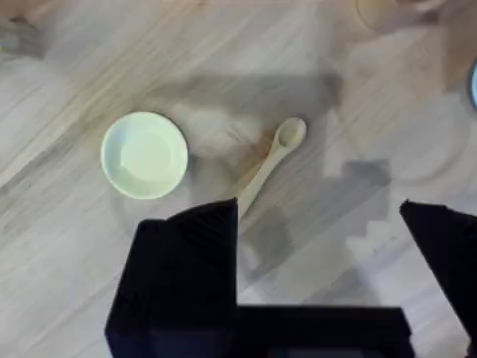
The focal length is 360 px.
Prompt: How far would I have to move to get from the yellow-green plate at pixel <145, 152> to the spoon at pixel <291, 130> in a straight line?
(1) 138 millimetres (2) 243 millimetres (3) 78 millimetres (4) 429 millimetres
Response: (1) 138 millimetres

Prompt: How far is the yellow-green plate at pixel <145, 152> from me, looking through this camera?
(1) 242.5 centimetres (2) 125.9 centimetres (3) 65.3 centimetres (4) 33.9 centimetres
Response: (4) 33.9 centimetres

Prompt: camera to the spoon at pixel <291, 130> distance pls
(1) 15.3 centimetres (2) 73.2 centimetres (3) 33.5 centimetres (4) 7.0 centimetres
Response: (3) 33.5 centimetres

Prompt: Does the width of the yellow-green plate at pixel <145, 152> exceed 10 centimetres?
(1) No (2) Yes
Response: (1) No

